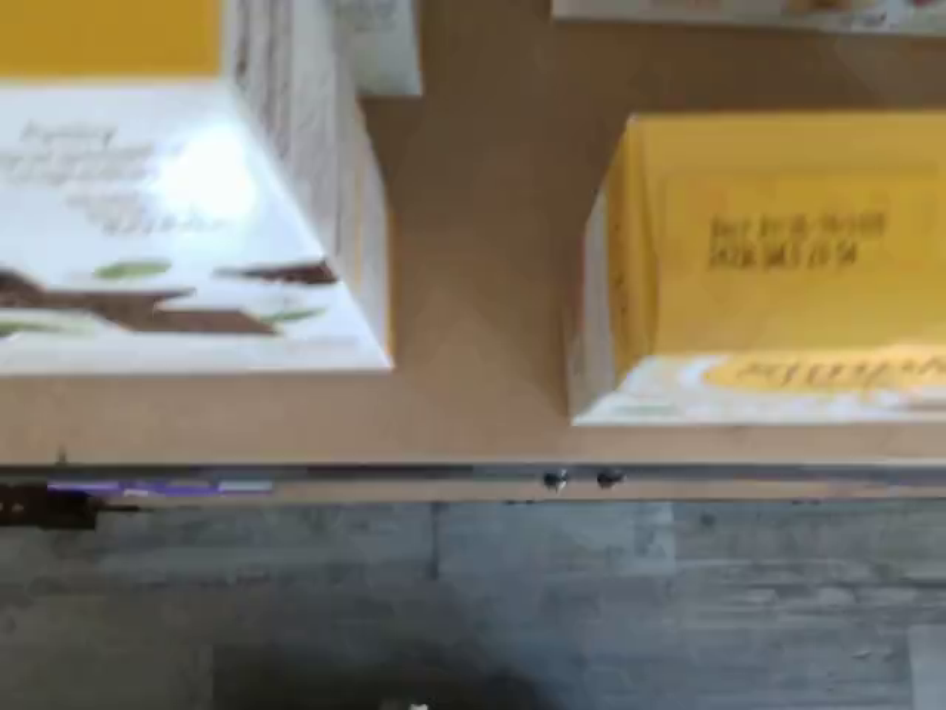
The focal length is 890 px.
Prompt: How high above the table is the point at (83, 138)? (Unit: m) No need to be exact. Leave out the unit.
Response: 0.18

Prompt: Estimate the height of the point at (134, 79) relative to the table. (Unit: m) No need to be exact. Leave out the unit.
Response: 0.19

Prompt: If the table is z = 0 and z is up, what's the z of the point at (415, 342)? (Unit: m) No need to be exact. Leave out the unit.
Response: 0.00

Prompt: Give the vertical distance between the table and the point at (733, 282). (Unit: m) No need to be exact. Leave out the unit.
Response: 0.14

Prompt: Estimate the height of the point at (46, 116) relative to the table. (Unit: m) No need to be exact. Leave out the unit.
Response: 0.19

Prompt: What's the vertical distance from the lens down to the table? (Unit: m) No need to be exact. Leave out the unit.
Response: 0.29

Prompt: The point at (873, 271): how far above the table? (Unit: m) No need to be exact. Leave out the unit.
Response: 0.13

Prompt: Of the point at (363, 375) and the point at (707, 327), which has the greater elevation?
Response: point at (707, 327)

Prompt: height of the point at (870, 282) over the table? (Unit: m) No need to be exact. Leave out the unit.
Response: 0.13

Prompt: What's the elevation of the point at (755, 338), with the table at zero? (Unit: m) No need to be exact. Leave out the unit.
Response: 0.13

